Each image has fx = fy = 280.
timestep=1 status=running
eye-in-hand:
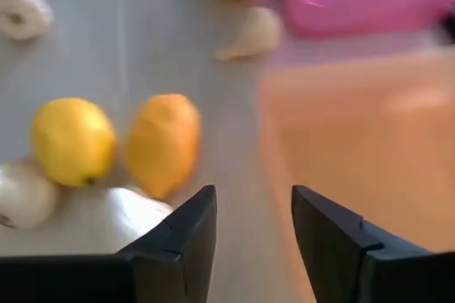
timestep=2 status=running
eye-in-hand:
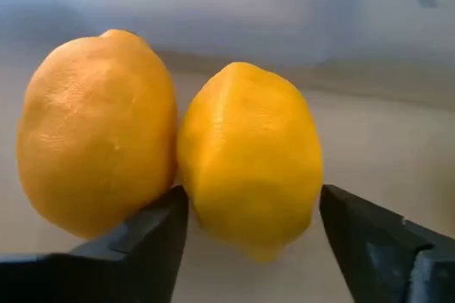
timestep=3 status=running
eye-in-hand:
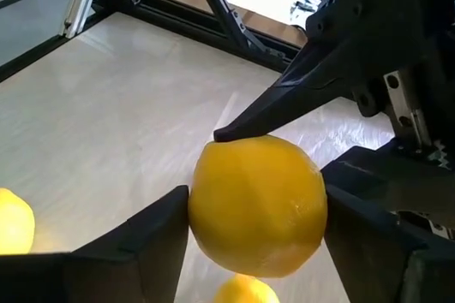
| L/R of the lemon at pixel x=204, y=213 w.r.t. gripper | left |
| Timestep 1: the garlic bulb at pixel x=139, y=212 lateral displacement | left 66 mm |
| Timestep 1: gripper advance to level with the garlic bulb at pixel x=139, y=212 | 43 mm |
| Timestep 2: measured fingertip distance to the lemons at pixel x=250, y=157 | 31 mm |
